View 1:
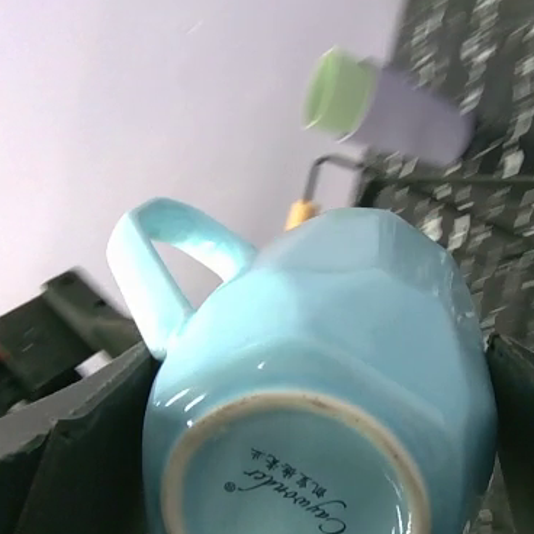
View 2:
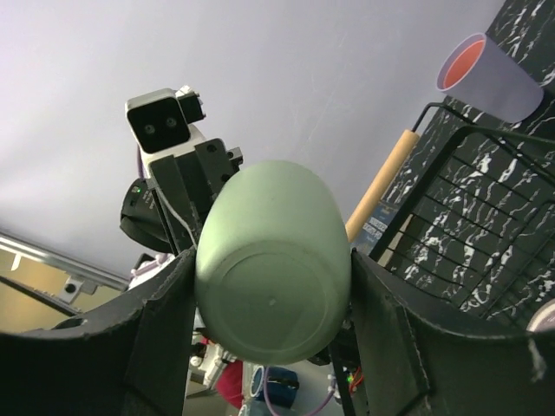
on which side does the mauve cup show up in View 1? right
